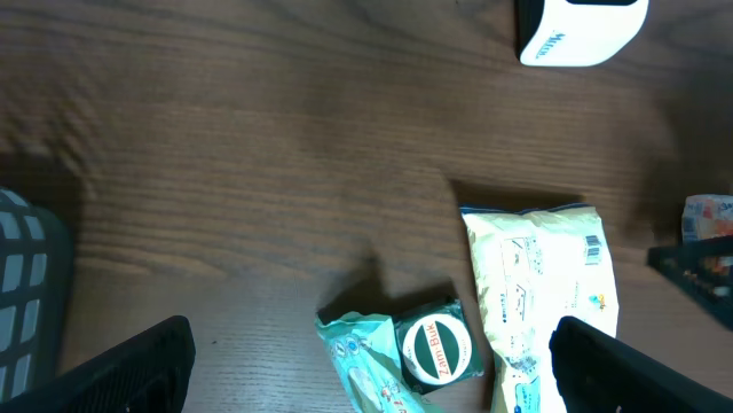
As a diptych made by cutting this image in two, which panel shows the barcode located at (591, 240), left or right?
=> right
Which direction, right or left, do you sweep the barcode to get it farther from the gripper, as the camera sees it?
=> right
